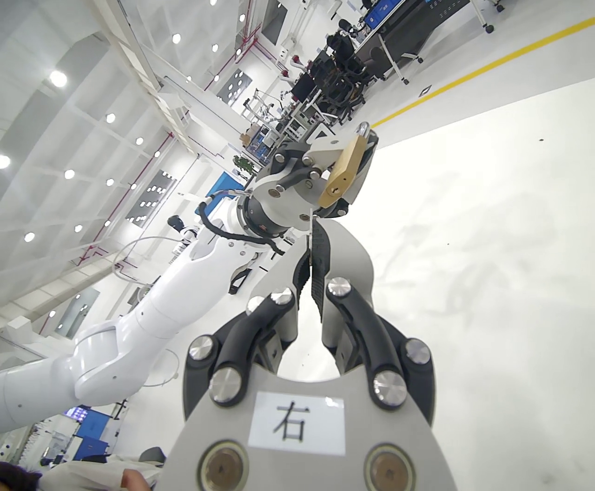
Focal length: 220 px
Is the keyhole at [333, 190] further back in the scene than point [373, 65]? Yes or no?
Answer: No
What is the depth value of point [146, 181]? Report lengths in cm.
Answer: About 546.6 centimeters
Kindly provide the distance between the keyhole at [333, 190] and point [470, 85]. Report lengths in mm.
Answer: About 2208 millimeters
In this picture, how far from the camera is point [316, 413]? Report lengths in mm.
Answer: About 58 millimeters
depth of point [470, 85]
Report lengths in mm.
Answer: About 1638 millimeters
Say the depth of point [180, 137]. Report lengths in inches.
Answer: About 225.6 inches
